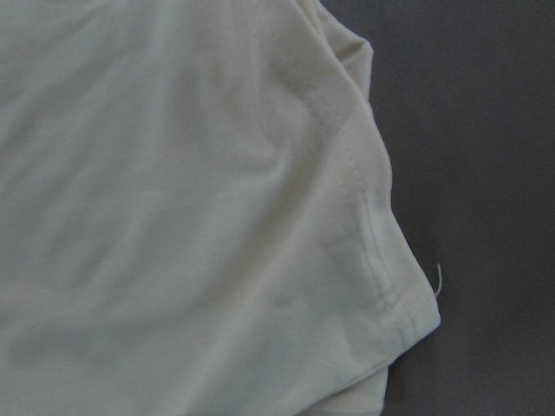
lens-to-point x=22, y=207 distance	15.4 centimetres.
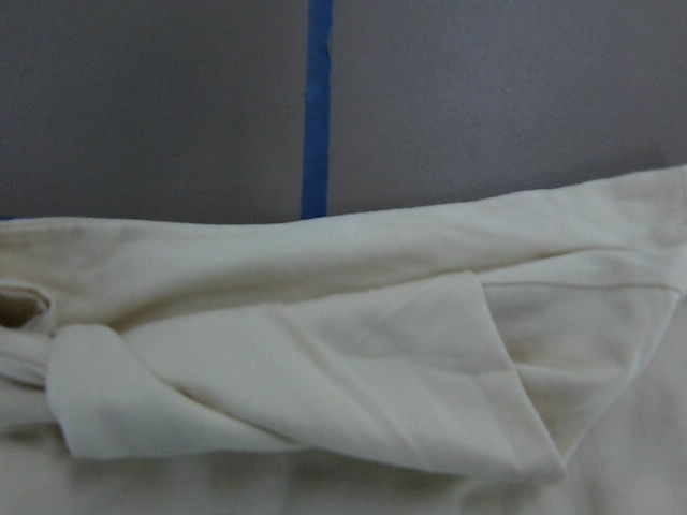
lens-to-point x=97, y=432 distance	14.1 centimetres.
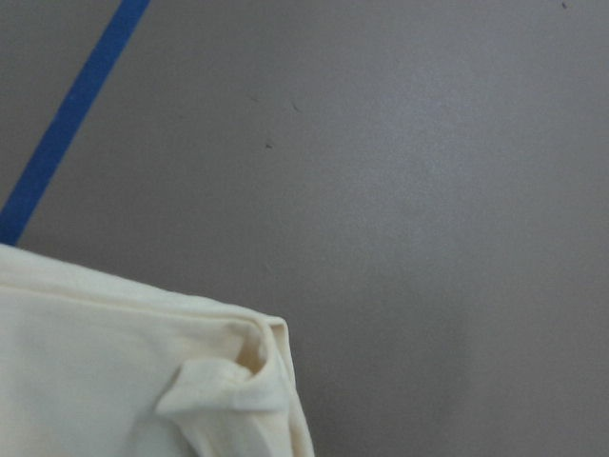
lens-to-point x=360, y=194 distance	18.4 centimetres.
